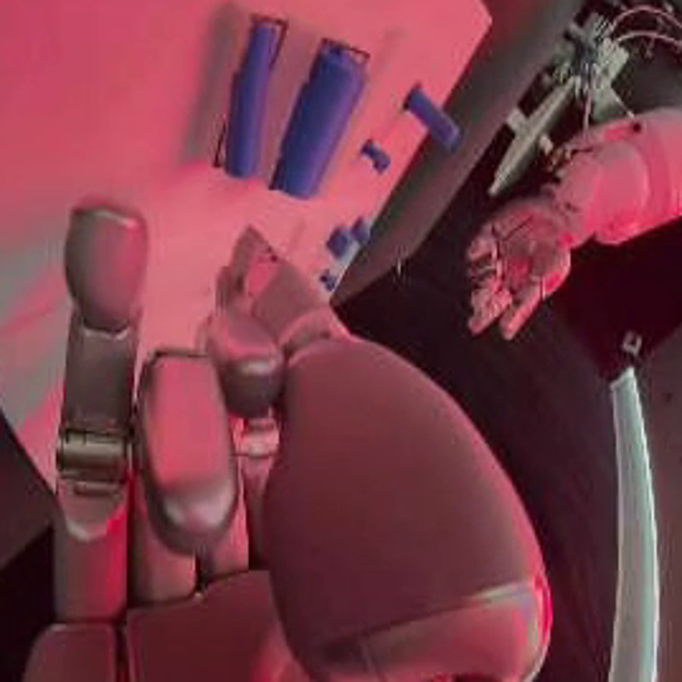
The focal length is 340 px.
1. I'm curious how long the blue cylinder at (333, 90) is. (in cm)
About 6.4 cm, I think.
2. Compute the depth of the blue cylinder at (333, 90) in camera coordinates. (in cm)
13.3 cm or so.
